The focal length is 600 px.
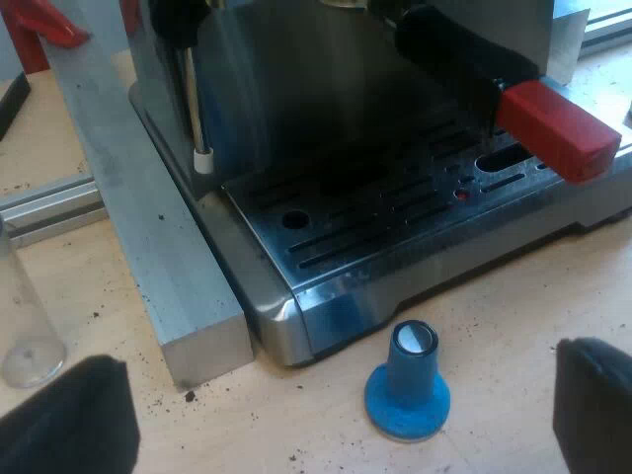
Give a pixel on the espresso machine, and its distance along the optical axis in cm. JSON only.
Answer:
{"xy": [326, 98], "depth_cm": 42.7}

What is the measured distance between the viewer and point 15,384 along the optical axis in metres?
0.384

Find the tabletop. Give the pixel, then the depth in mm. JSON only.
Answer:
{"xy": [297, 440], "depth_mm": 349}

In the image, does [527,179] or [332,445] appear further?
[527,179]

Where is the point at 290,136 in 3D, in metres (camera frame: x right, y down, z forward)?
(-0.024, -0.083, 0.432)

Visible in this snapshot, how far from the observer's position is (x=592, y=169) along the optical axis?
0.735 feet

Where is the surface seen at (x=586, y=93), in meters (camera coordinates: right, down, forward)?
(0.256, -0.156, 0.591)

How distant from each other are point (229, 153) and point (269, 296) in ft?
0.379

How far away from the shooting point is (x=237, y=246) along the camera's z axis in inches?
15.40

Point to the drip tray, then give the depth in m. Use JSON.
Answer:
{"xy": [395, 217], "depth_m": 0.399}

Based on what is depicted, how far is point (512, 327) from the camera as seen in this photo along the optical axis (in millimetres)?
399

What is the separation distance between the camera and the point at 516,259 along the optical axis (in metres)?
0.440

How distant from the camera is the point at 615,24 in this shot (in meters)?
0.629

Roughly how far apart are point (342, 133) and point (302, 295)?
15.5cm

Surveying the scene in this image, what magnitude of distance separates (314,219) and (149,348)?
14.0 cm

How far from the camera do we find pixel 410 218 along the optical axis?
39.8 cm

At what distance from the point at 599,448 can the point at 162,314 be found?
297mm

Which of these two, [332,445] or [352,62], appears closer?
[332,445]

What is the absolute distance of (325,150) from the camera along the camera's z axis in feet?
1.484

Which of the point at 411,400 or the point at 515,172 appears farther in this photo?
the point at 515,172
